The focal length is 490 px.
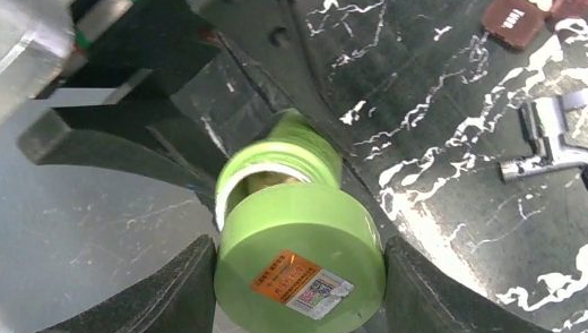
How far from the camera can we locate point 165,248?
53.5cm

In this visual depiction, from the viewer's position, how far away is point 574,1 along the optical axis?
34.0 centimetres

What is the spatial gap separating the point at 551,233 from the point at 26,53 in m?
0.384

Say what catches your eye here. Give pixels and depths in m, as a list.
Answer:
- shiny metal tap fitting [562, 159]: 0.358 m
- matching bright green round cap [279, 221]: 0.126 m

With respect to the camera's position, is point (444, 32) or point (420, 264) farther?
point (444, 32)

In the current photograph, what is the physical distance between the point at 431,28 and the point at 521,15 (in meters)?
0.074

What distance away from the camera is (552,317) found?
37.8cm

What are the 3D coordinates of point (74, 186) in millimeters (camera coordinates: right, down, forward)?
(-263, 24, 593)

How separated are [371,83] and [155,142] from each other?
0.271 metres

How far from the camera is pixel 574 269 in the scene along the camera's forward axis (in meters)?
0.372

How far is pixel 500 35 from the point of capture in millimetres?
376

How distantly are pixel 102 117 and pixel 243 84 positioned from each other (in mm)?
318

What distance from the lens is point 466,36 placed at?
0.405 m

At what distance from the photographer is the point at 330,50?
456 millimetres

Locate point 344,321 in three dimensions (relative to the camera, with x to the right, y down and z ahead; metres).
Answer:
(0.015, 0.047, 0.147)

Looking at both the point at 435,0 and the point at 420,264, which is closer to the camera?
the point at 420,264

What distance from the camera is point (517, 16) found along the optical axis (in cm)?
36.9
